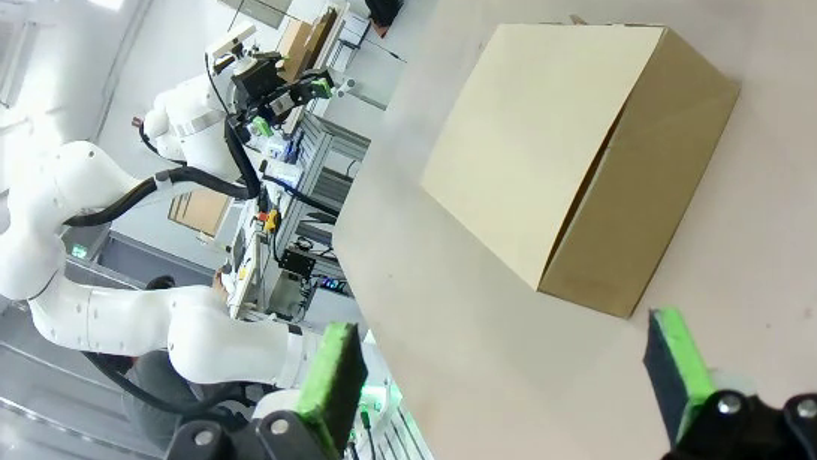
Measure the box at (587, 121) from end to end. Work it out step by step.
True size: about 18.1 cm
Endpoints: (513, 270), (635, 26)
Size in pixels = sqrt((635 - 513)^2 + (270 - 26)^2) = 273 px
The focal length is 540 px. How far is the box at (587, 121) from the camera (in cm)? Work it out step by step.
Distance from the camera = focal length * true size / size in pixels = 540 * 18.1 / 273 = 35.8 cm
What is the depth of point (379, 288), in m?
0.753
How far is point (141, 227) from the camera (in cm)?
501.0
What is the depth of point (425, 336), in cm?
59.5
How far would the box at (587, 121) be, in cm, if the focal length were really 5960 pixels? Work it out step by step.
Distance from the camera = focal length * true size / size in pixels = 5960 * 18.1 / 273 = 395.2 cm
